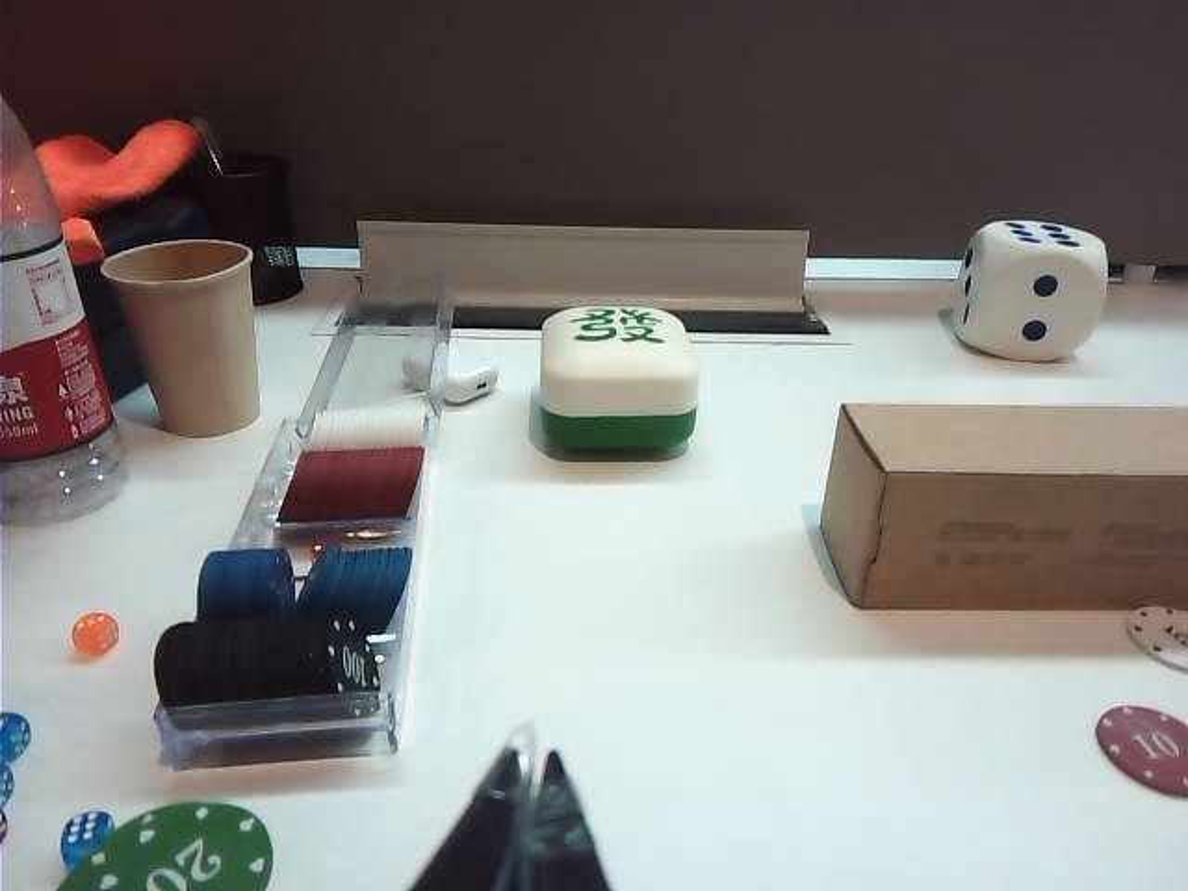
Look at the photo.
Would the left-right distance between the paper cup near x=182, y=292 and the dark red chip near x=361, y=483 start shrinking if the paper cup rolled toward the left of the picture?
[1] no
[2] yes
1
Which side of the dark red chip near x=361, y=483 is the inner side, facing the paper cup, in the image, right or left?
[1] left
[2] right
1
